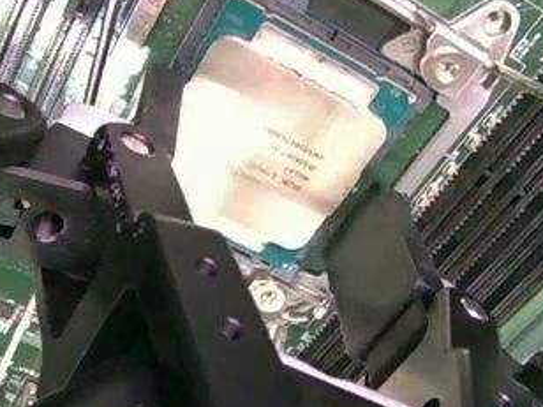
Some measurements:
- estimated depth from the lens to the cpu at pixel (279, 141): 15.2cm
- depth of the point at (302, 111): 14.8cm
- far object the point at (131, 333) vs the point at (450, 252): the point at (450, 252)
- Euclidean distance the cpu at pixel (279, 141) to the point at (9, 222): 6.6cm
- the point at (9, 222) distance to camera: 10.2cm
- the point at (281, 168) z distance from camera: 15.5cm
